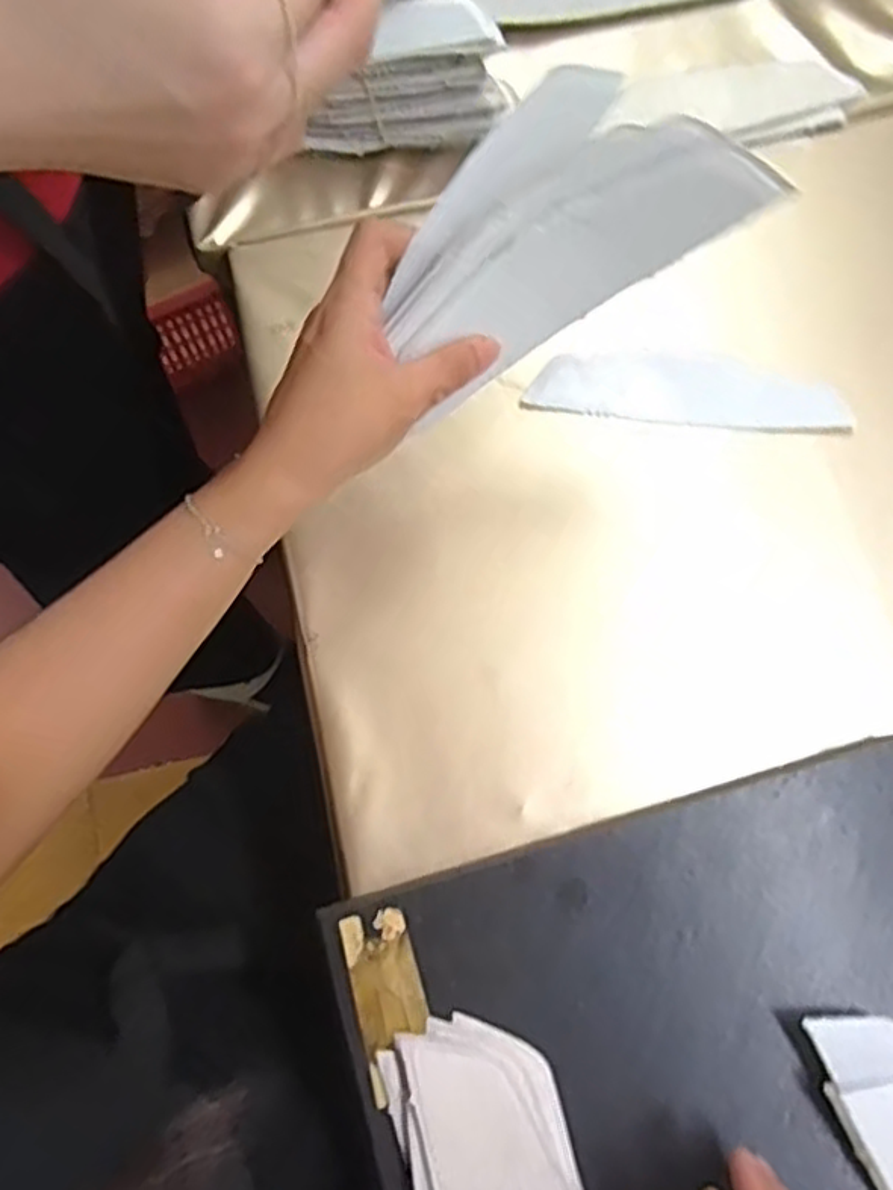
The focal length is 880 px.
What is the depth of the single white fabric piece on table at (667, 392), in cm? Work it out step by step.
Opposite edges: (530, 383), (851, 413)
True size ≈ 19.1 cm
Size in the image = sqrt((851 - 530)^2 + (413 - 383)^2) = 322 px
Depth = focal length * true size / size in the image = 880 * 19.1 / 322 = 52.2 cm
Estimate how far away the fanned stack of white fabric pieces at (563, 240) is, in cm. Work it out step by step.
Opposite edges: (393, 353), (728, 138)
True size ≈ 17.6 cm
Size in the image = sqrt((728 - 393)^2 + (353 - 138)^2) = 398 px
Depth = focal length * true size / size in the image = 880 * 17.6 / 398 = 38.9 cm
